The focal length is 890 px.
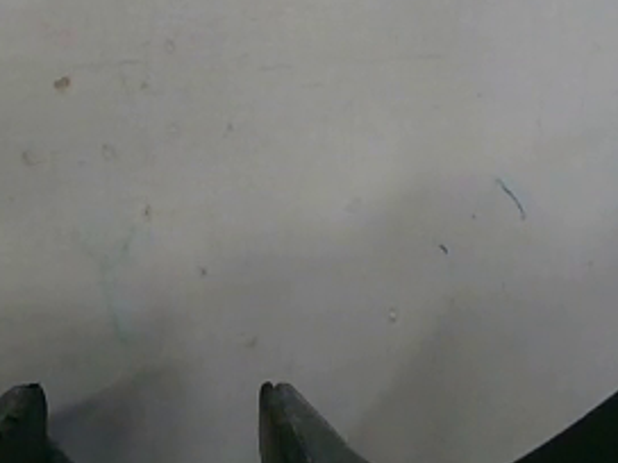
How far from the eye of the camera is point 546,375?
1.076 feet

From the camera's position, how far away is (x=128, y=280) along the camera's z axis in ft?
0.565

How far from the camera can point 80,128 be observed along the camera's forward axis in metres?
0.162

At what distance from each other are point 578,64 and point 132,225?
0.216 m

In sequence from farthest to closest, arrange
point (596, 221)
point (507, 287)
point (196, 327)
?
point (596, 221), point (507, 287), point (196, 327)

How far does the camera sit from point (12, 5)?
149 millimetres

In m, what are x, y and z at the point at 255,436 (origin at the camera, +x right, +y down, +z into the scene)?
(-0.013, 0.048, 0.205)

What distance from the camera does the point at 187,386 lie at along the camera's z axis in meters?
0.186

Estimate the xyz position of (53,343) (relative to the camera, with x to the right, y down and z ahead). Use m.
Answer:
(-0.047, 0.021, 0.159)

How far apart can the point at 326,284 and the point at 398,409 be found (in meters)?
0.051

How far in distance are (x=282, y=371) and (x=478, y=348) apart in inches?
3.76

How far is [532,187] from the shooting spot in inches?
12.24

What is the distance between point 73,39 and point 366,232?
10.2cm

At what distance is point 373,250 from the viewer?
239mm

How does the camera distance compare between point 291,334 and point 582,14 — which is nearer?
point 291,334

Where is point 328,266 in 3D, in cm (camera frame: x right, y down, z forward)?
(0.4, 0.9, 22.3)

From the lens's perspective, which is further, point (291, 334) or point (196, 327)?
point (291, 334)

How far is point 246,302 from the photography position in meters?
0.200

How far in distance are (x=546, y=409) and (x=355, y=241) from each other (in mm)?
137

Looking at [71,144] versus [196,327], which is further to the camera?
[196,327]

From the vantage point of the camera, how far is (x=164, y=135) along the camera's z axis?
17.8 centimetres

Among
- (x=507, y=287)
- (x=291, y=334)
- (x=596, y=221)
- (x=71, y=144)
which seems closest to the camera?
(x=71, y=144)

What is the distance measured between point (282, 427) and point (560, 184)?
0.230 meters
